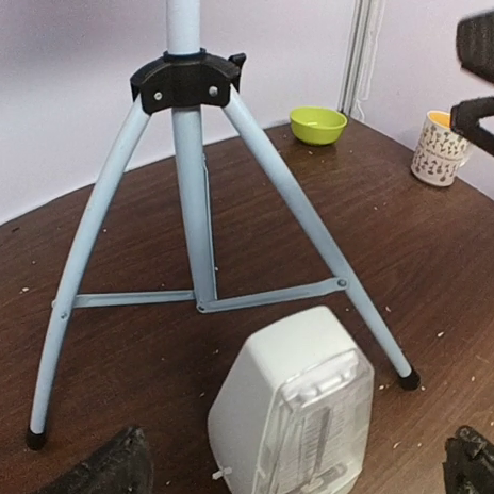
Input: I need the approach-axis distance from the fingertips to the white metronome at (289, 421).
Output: 2.7 cm
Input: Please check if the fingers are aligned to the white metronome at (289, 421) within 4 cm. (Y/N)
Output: Y
